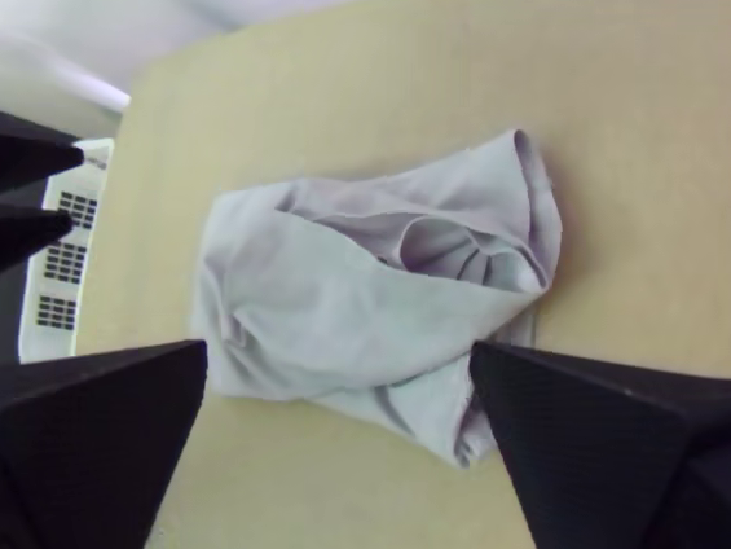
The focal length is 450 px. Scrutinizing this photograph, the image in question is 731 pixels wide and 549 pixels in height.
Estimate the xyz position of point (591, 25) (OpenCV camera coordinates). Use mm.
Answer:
(173, -182, 263)

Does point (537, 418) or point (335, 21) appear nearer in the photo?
point (537, 418)

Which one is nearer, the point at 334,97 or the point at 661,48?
the point at 661,48

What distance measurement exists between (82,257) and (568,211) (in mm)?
1166

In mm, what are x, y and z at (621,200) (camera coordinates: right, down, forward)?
(165, -44, 249)

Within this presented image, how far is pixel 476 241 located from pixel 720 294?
16.3cm

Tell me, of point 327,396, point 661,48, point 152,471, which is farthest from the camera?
point 327,396

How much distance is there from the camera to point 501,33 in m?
0.305

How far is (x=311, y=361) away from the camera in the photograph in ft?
1.016

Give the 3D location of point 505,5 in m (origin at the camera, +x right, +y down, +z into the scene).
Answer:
(0.118, -0.217, 0.304)

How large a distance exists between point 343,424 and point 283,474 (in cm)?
8.8

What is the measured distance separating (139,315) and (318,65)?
0.390 meters

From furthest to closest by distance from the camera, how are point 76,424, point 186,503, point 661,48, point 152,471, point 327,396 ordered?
1. point 186,503
2. point 327,396
3. point 661,48
4. point 152,471
5. point 76,424

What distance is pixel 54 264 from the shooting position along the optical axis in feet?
3.153

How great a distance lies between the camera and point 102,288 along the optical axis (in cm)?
61.5

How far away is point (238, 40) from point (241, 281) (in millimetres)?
355

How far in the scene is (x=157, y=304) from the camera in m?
0.513

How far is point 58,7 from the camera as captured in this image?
551 millimetres

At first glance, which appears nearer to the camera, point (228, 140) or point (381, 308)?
point (381, 308)

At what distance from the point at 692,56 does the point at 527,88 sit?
0.437 feet

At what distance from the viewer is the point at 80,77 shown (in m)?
0.859

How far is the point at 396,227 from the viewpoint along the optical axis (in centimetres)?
28.2

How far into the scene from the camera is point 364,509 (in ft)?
1.061
